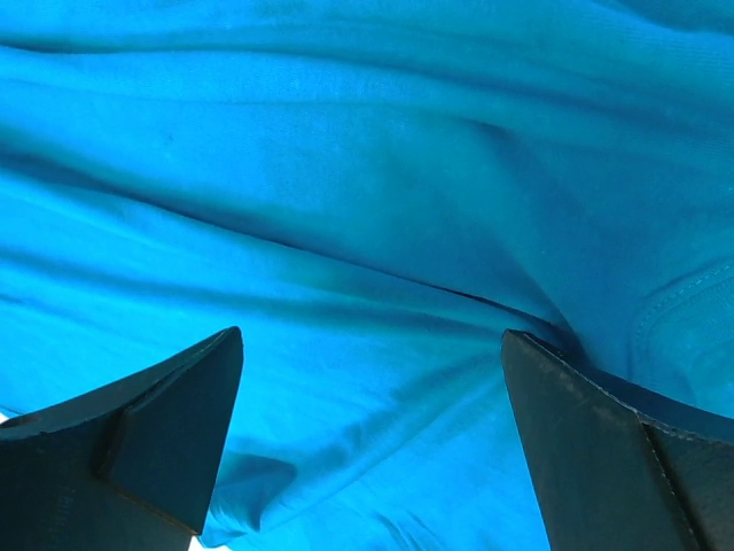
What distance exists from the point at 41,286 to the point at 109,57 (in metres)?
0.13

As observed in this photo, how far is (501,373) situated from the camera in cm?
15.3

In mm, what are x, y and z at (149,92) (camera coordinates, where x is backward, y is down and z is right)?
(-149, -64, -76)

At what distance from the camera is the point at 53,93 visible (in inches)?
6.47

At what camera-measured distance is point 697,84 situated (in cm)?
9.7

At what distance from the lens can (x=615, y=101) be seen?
0.339 feet

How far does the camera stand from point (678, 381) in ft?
0.44

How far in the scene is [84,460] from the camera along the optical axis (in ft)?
0.22

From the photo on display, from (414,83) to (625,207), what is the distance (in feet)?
0.21

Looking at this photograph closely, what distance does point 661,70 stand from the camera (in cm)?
9.7

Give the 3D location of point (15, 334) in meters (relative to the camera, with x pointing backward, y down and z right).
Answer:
(-0.258, 0.030, -0.209)

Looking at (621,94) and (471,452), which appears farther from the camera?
(471,452)

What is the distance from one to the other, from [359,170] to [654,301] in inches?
3.64

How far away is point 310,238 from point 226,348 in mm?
48

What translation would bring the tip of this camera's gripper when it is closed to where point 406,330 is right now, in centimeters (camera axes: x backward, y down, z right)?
(-1.2, -0.1, 1.2)

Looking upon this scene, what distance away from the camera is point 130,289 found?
0.657 ft

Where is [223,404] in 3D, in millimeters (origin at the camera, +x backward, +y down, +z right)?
(-128, 35, -44)

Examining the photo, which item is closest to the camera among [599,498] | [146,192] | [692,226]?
[599,498]

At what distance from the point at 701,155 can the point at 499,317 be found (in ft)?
0.22

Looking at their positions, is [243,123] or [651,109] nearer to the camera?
[651,109]

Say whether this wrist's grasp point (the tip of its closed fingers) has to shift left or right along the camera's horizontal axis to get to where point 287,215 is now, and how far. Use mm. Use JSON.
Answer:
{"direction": "left", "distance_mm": 29}

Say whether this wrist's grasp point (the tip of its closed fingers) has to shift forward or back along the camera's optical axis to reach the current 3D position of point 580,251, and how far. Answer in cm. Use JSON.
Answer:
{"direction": "back", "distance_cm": 2.4}

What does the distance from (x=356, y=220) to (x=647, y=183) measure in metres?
0.08

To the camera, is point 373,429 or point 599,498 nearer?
point 599,498

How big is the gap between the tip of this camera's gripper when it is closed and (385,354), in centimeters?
2.2

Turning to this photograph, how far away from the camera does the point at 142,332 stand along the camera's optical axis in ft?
0.70

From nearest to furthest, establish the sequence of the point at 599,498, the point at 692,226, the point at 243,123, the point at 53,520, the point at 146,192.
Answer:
1. the point at 53,520
2. the point at 599,498
3. the point at 692,226
4. the point at 243,123
5. the point at 146,192
